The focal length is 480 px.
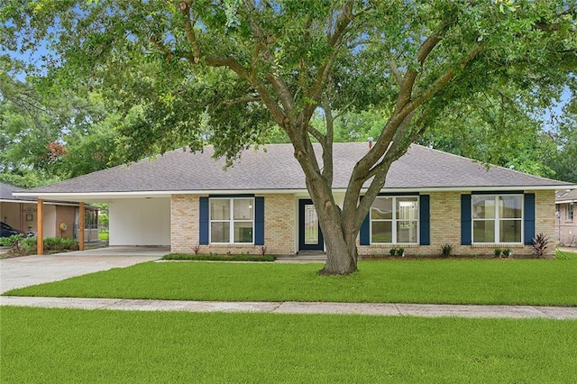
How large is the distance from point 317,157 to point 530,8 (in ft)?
42.3

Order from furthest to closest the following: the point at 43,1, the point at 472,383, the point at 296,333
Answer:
1. the point at 43,1
2. the point at 296,333
3. the point at 472,383

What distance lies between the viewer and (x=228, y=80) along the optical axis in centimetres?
1234

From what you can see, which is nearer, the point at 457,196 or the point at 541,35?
the point at 541,35

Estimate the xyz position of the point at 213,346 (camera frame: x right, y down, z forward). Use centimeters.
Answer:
(-89, 184, 571)

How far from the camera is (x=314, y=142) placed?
23.1 m

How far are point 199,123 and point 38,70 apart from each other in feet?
14.9

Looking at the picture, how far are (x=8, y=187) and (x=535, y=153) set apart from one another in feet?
97.2

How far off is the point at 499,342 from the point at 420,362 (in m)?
1.41

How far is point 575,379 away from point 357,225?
23.9 feet

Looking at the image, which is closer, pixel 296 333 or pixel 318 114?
pixel 296 333

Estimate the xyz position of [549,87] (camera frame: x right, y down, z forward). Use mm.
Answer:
(5864, -2340, 10789)

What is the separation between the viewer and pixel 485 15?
7.05m

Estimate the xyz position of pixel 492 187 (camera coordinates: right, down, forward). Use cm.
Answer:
(696, -14, 1636)

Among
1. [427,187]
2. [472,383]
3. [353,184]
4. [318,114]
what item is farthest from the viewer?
[318,114]

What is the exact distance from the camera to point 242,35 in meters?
7.13

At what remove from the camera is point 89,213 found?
29219 mm

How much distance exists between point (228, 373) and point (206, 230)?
13168 mm

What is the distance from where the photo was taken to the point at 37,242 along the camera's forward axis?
1909 centimetres

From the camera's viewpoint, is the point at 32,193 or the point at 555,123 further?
the point at 32,193

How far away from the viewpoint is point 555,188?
16.3 meters

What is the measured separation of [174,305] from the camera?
334 inches

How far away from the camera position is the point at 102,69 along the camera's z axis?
399 inches
